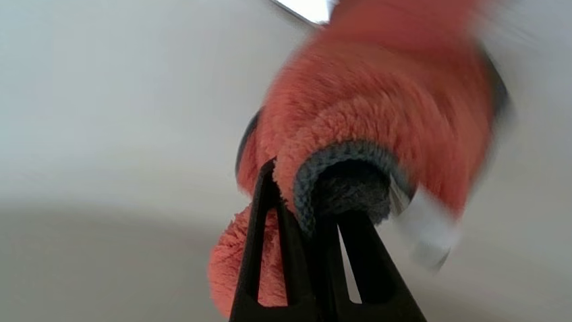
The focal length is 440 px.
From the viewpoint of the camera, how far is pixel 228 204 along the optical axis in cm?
27.1

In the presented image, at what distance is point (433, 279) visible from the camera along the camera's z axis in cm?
25.1

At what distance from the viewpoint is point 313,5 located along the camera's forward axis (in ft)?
0.685

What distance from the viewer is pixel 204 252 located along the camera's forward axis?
276 millimetres

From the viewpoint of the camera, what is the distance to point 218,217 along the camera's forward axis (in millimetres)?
273

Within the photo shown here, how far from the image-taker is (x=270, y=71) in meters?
0.238

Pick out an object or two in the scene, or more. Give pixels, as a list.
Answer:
- towel [376,112]

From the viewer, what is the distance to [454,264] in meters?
0.246

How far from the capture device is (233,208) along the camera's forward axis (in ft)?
0.890
